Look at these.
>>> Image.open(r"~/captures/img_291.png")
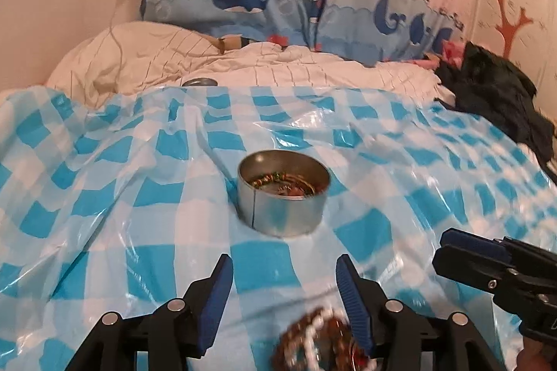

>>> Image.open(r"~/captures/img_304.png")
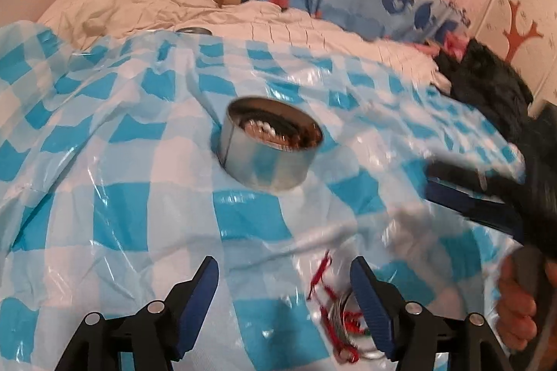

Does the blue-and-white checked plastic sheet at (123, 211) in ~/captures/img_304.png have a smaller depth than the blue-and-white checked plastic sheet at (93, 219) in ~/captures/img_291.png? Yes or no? yes
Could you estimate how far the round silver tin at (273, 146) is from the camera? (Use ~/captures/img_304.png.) 188 mm
